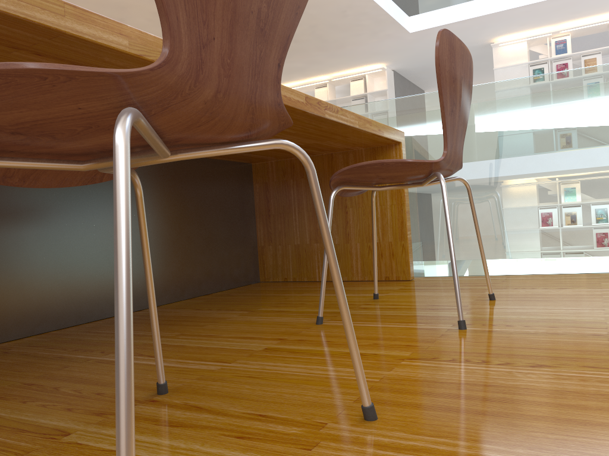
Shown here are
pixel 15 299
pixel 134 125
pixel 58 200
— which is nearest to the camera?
pixel 134 125

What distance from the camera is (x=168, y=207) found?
1961 millimetres

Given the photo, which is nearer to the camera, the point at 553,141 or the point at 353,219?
the point at 553,141

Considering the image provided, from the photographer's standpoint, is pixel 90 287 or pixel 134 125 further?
pixel 90 287

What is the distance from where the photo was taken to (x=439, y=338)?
1.11 m

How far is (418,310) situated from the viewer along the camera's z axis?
144cm

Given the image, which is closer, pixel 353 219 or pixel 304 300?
pixel 304 300

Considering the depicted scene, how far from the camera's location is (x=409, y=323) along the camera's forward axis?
128cm

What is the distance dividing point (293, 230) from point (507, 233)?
35.4 inches

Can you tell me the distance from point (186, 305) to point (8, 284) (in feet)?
1.97

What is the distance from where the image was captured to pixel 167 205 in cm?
196

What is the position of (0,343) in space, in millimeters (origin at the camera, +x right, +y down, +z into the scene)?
(-800, 304, 1387)

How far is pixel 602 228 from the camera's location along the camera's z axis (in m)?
1.95

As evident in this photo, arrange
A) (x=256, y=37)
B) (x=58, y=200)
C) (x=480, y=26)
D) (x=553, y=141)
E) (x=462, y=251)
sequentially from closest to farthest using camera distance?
(x=256, y=37)
(x=58, y=200)
(x=553, y=141)
(x=462, y=251)
(x=480, y=26)

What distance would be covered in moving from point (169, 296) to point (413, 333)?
1.07 meters

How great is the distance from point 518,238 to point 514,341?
1.12m

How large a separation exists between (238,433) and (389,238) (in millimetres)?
1567

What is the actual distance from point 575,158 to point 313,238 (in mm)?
1082

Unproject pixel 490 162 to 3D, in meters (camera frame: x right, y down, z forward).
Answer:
(0.74, -0.26, 2.10)

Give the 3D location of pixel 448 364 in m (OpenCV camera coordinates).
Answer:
(0.25, 0.24, 0.91)

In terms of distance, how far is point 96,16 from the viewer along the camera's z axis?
81 centimetres

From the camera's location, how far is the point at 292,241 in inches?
93.6

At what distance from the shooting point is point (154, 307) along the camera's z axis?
0.82 metres
